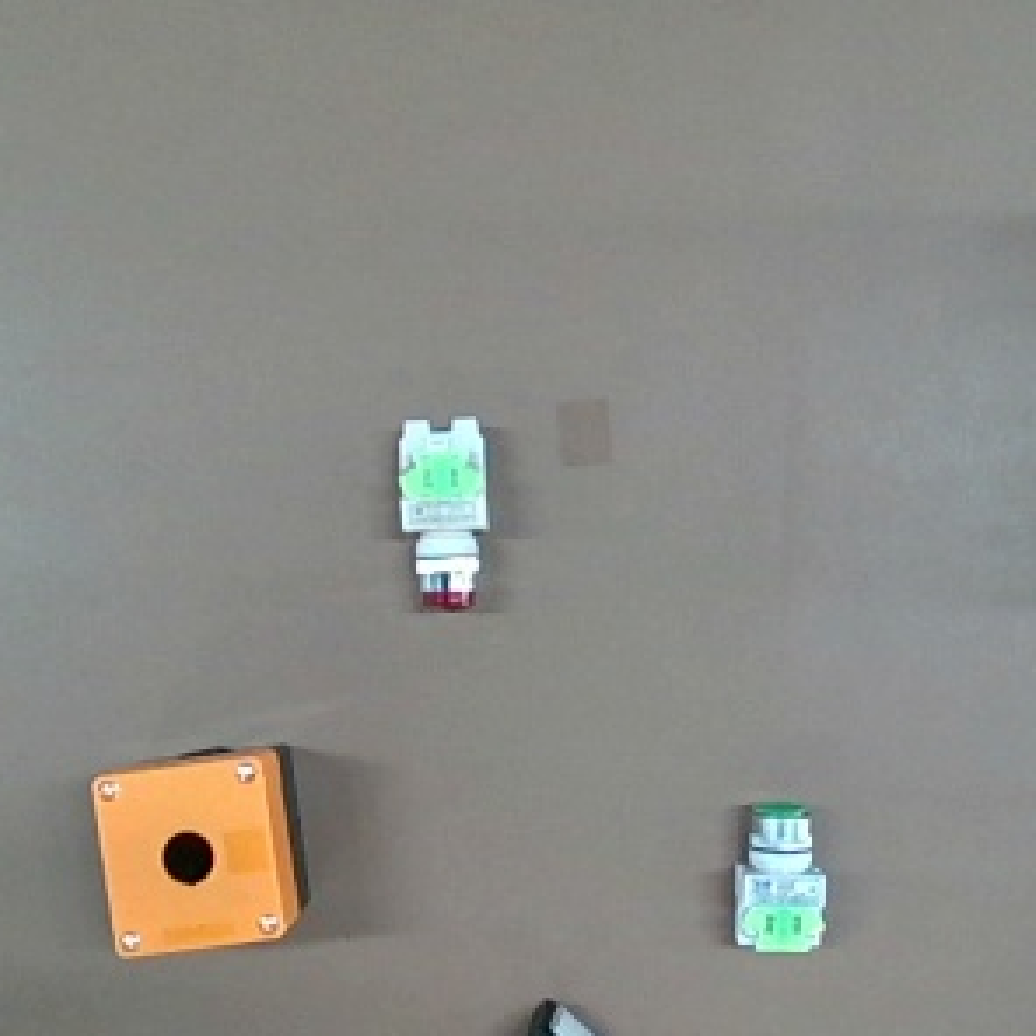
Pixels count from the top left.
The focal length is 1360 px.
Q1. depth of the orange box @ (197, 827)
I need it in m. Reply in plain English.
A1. About 0.561 m.

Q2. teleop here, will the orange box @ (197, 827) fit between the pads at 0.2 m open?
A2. Yes.

